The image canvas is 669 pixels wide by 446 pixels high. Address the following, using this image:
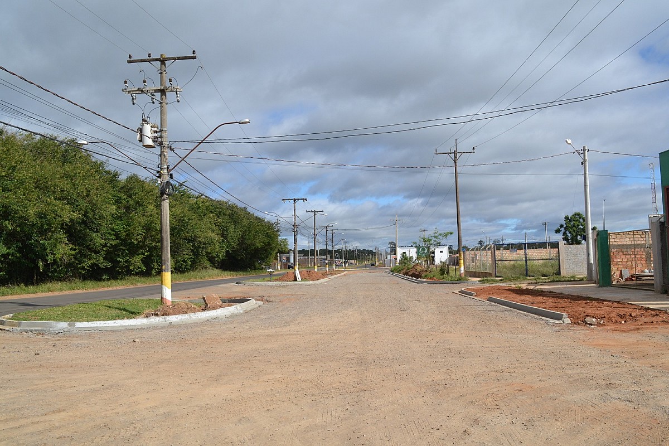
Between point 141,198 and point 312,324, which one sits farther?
point 141,198

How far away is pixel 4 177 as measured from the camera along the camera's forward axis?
2938 centimetres

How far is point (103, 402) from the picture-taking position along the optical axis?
689cm

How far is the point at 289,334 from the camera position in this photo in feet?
43.7

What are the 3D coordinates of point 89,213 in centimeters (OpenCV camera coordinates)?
(-1853, -74, 3834)

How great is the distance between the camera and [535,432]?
5418 millimetres

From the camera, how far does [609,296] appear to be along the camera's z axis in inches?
816

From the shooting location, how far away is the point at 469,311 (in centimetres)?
1806

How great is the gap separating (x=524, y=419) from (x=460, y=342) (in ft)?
18.5

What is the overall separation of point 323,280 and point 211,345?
125 ft

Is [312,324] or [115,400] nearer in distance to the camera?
[115,400]

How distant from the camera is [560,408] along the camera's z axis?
20.5ft

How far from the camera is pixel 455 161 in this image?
1693 inches

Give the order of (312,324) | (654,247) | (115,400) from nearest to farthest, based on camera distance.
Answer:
1. (115,400)
2. (312,324)
3. (654,247)

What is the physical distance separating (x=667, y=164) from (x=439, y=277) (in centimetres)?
2621

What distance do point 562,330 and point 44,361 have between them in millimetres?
11837

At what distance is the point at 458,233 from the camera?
42219 millimetres

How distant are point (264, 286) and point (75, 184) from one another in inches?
612

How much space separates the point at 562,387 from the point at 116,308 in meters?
16.3

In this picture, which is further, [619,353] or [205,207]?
[205,207]

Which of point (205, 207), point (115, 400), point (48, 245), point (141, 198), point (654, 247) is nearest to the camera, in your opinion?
point (115, 400)

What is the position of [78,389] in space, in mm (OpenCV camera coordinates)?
(-3860, 2513, 7656)

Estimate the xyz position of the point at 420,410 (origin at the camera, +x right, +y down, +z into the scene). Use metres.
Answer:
(1.06, 2.32, 6.28)
